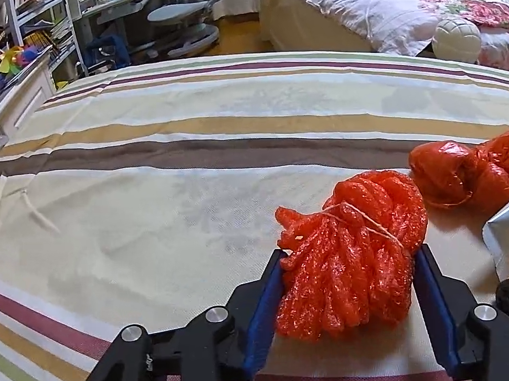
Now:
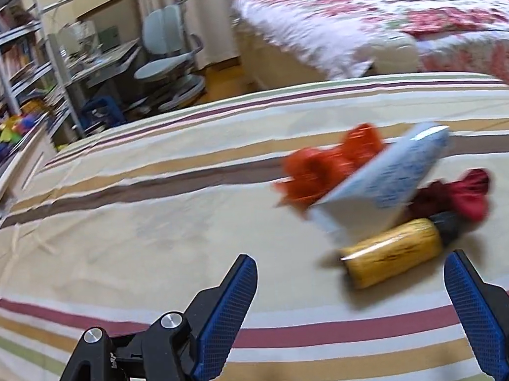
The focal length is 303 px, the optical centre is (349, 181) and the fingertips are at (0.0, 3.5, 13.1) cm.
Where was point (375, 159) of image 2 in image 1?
out of view
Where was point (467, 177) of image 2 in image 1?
out of view
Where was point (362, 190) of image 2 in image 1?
out of view
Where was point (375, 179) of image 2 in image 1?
out of view
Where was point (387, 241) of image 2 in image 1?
out of view
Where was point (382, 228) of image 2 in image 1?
out of view
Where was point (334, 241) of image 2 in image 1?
[495, 262]
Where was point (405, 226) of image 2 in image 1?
out of view
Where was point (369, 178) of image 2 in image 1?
out of view
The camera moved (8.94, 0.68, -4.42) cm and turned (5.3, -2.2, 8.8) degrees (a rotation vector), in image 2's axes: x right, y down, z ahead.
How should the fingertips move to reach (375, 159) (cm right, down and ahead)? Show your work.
In image 1: out of view, so can't triangulate
Depth by eye: about 17.3 cm
Right of the camera = (x - centre x) * depth / focal length = (375 - 349) * 17.3 / 303 = 1.5 cm
Down from the camera = (y - centre y) * depth / focal length = (159 - 181) * 17.3 / 303 = -1.3 cm
Offset = (right, down, depth) - fingertips = (1.5, -1.3, 17.3) - (0.0, 3.5, 13.1) = (1.5, -4.8, 4.2) cm
Between the fingers? no
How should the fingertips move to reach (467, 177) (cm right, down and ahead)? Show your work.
In image 1: out of view, so can't triangulate
Depth by eye: about 18.9 cm
Right of the camera: about 7.8 cm
Down from the camera: about -0.2 cm
Offset = (right, down, depth) - fingertips = (7.8, -0.2, 18.9) - (0.0, 3.5, 13.1) = (7.8, -3.7, 5.8) cm
Between the fingers? no
